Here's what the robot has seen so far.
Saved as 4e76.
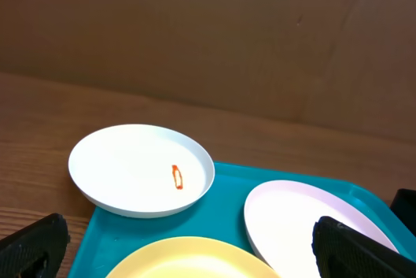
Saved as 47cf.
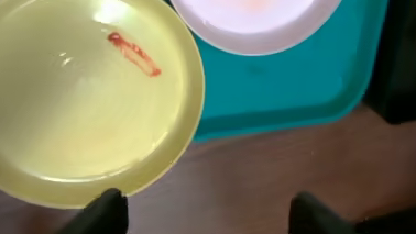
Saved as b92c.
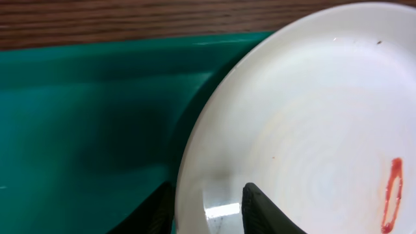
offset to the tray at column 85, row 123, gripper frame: 67 mm to the left / 19 mm up / 31 mm forward
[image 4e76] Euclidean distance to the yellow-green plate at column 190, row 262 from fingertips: 181 mm
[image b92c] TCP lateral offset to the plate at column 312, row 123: 60 mm to the right
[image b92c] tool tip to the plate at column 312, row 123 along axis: 37 mm
